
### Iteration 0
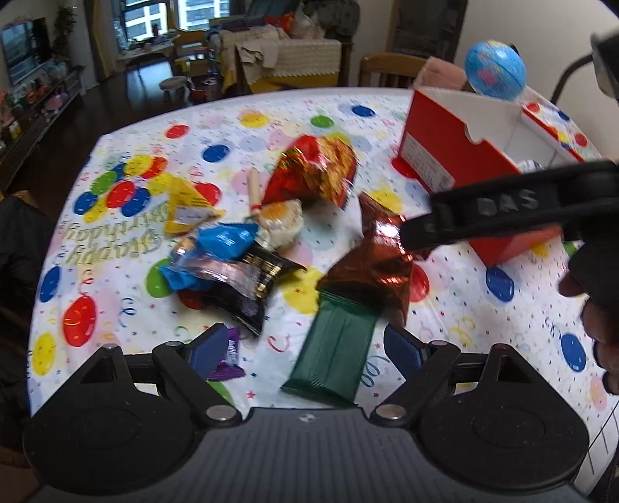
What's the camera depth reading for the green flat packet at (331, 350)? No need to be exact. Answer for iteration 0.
It's roughly 20 centimeters from the lens.

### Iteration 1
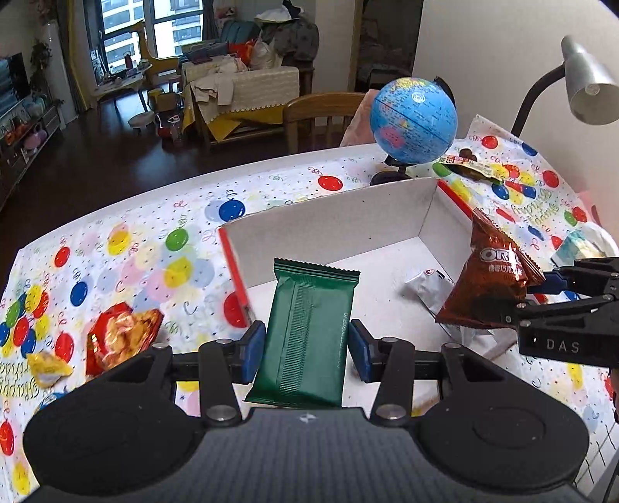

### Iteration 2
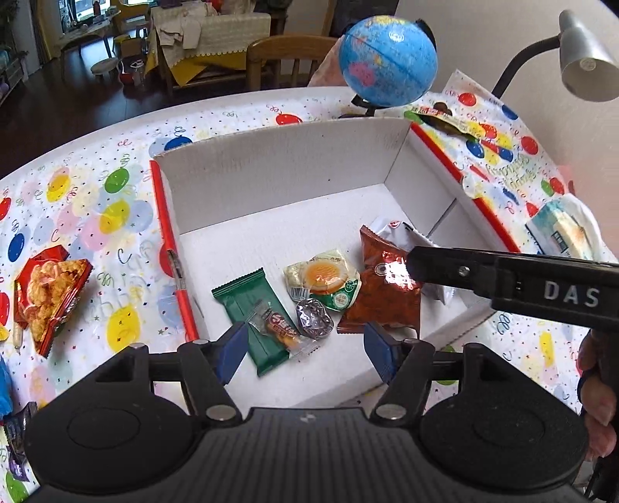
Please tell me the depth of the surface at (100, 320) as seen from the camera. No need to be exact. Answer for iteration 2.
Roughly 23 centimeters from the viewpoint.
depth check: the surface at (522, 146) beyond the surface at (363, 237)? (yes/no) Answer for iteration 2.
Yes
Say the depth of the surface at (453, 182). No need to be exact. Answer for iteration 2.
Approximately 27 centimeters.
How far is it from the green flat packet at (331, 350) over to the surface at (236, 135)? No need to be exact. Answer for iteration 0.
Somewhere around 33 centimeters.
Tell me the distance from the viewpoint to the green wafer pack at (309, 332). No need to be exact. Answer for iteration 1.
Somewhere near 15 centimeters.
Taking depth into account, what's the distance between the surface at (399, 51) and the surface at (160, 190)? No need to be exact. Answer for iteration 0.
357 centimeters or so.
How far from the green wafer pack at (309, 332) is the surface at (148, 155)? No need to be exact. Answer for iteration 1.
Best guess: 240 centimeters.
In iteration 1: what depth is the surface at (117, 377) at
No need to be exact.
The depth is 7 centimeters.
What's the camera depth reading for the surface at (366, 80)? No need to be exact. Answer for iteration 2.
Somewhere near 31 centimeters.
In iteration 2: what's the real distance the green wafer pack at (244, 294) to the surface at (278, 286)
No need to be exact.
The distance is about 4 centimeters.
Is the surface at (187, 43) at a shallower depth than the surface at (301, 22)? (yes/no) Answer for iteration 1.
No
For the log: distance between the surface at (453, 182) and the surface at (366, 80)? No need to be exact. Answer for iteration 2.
The distance is about 17 centimeters.
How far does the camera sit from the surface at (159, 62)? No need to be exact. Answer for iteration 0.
That's 300 centimeters.
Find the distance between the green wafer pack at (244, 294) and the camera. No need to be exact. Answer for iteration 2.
I'd say 26 centimeters.
